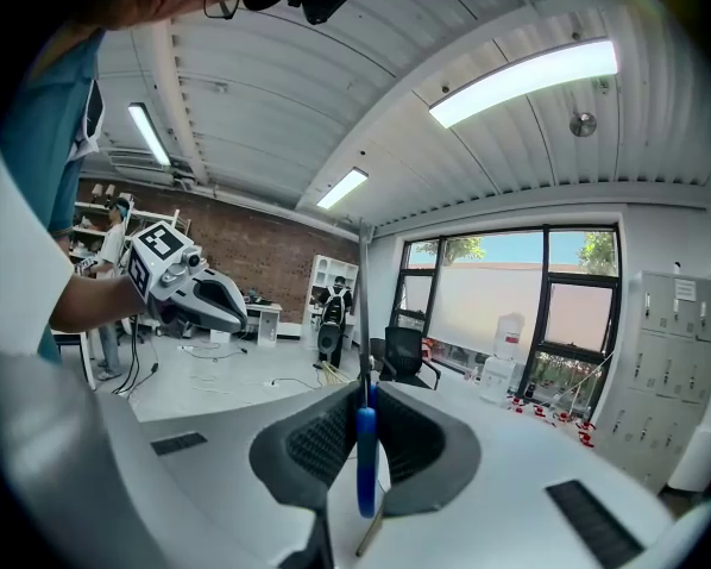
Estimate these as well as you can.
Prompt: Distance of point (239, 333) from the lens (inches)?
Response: 144.3 inches

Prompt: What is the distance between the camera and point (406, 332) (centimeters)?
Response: 226.7 centimeters

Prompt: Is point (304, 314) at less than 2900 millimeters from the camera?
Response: no

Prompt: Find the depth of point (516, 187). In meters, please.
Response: 1.816 meters

